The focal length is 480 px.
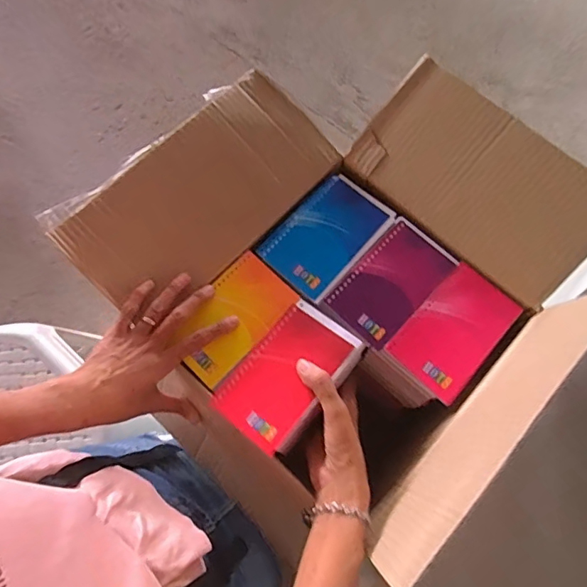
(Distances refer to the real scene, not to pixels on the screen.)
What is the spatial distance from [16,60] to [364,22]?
1.168 m

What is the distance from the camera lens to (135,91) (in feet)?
5.004

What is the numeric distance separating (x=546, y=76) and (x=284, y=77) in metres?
0.830

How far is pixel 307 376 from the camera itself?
0.464m

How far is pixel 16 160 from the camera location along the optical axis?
150.1 centimetres

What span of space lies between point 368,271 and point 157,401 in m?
0.256

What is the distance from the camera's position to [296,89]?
1.569 meters

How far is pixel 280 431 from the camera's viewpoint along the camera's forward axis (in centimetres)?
45.0

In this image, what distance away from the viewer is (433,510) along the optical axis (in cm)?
35.8

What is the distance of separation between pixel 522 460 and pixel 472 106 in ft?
1.242

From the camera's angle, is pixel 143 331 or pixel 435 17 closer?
pixel 143 331

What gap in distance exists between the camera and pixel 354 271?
52.0 centimetres

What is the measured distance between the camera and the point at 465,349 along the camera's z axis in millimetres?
498

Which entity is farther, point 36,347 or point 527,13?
point 527,13

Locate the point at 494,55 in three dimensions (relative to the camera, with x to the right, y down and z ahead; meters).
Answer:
(0.639, -0.758, 1.535)

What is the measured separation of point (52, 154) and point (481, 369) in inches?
57.72

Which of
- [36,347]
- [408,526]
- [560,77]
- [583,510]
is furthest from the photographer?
[560,77]

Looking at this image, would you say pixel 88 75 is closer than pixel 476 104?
No

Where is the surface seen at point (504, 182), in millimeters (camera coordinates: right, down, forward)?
(222, -117, 506)

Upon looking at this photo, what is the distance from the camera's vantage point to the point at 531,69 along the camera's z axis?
4.981 ft

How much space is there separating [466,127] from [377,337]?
0.242m

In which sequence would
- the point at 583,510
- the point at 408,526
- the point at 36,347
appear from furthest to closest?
the point at 36,347 > the point at 583,510 > the point at 408,526

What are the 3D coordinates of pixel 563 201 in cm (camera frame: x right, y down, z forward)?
(27.4, -9.4, 49.1)
